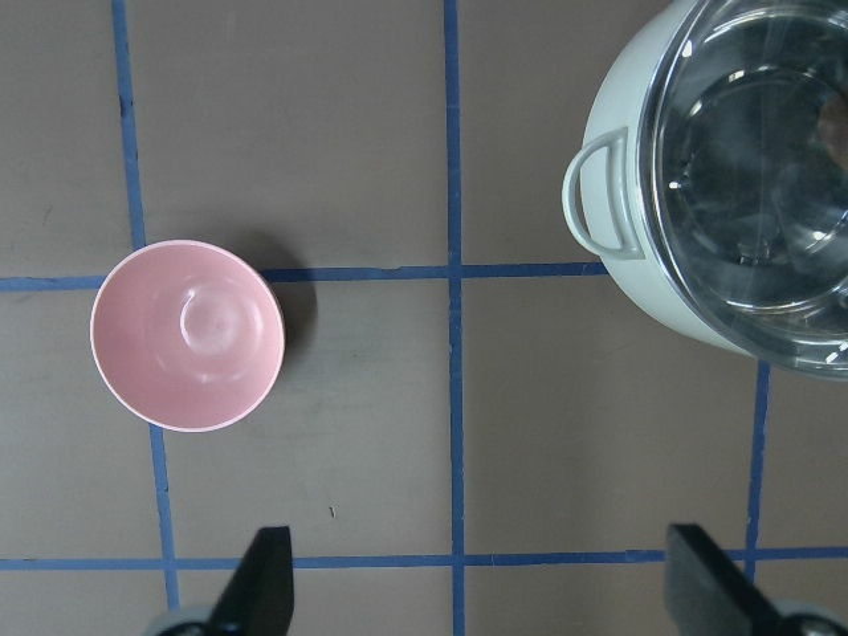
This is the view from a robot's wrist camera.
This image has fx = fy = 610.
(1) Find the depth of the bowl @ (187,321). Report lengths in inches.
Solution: Somewhere near 18.4 inches.
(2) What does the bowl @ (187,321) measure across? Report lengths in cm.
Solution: 13.4 centimetres
